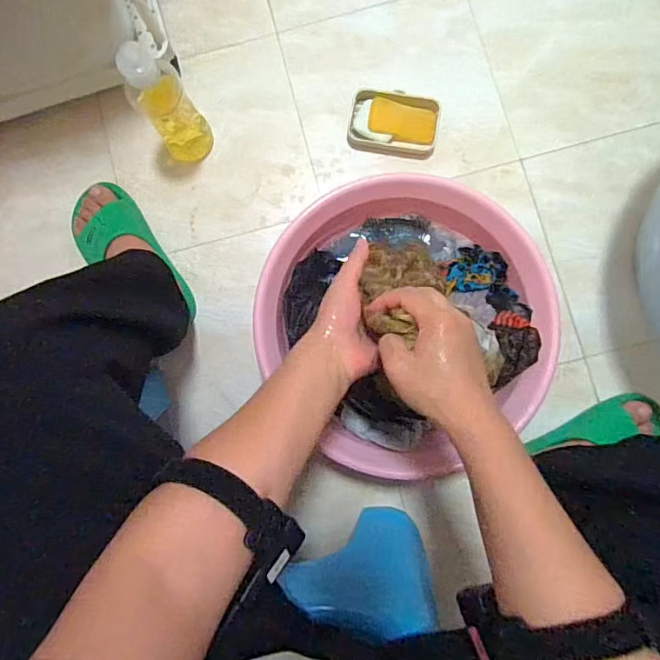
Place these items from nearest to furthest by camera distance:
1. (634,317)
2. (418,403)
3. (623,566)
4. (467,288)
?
(418,403) < (623,566) < (467,288) < (634,317)

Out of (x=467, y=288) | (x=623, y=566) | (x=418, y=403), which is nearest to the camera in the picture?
(x=418, y=403)

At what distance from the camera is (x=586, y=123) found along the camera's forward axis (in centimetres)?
73.3

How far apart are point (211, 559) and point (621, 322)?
0.650m

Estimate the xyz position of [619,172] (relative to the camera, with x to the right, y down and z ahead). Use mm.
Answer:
(423, -234, 727)

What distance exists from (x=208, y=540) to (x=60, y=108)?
0.704 m

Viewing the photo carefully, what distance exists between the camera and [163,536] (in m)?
0.310

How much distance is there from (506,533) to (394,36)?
2.259 ft

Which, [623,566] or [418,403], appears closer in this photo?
[418,403]

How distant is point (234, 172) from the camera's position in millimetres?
723

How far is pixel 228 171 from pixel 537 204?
18.32 inches

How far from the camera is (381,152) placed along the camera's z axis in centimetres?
72.8

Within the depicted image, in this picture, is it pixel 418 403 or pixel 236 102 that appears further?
pixel 236 102

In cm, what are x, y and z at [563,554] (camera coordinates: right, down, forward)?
(15.0, 14.2, 34.2)

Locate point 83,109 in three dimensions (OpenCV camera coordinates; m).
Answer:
(-0.385, -0.345, 0.715)

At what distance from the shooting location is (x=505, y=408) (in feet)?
2.024

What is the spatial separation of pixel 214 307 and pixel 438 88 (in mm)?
472

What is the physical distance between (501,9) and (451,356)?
2.076 feet

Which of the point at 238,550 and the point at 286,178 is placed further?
the point at 286,178

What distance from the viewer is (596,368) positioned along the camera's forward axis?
2.381 ft

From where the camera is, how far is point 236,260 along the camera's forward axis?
28.87 inches

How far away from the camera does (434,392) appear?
38.1 cm

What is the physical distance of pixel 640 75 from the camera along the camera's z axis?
0.734 meters
